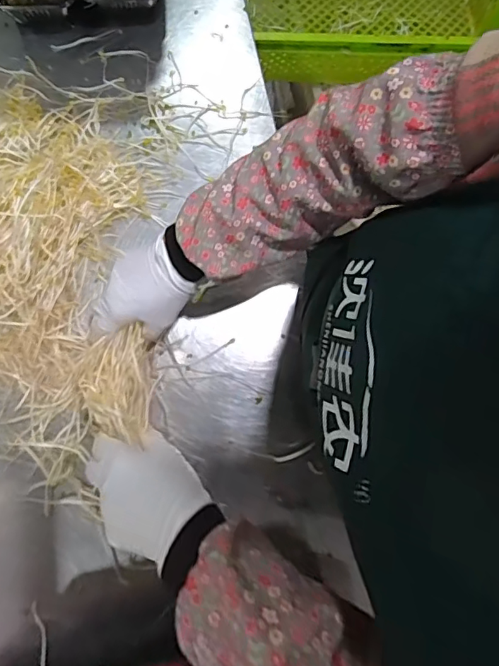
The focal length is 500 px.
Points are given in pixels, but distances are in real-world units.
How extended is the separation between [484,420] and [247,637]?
0.218 meters

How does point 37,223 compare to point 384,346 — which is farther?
point 37,223

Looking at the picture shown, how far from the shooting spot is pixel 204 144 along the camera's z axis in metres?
0.619

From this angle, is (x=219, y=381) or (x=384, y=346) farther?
(x=219, y=381)

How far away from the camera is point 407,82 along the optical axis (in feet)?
1.028

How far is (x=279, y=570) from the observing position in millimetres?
448

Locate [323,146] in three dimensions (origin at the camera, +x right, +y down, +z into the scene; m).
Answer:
(0.061, -0.156, 0.385)

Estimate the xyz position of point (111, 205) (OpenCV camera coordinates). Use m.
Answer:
(-0.170, -0.163, 0.585)

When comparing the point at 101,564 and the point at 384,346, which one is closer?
the point at 384,346

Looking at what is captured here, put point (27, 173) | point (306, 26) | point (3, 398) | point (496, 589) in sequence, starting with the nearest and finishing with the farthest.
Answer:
1. point (496, 589)
2. point (27, 173)
3. point (3, 398)
4. point (306, 26)

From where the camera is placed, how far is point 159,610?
64.9cm

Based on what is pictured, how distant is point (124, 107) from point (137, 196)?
133 millimetres

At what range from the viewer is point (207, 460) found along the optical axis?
2.007 ft

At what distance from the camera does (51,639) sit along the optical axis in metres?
0.601

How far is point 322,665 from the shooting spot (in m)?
0.401

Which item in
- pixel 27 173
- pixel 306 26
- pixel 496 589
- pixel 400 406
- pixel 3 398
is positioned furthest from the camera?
pixel 306 26

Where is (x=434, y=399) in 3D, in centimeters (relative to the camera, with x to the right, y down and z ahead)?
(10.1, 2.5, 31.3)

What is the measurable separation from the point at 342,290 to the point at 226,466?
0.926 feet

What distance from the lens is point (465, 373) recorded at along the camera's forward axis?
29.6 cm

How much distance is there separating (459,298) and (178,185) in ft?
1.383

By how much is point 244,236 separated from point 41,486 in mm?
349

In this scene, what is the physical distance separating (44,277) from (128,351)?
5.17 inches

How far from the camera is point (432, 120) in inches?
12.25
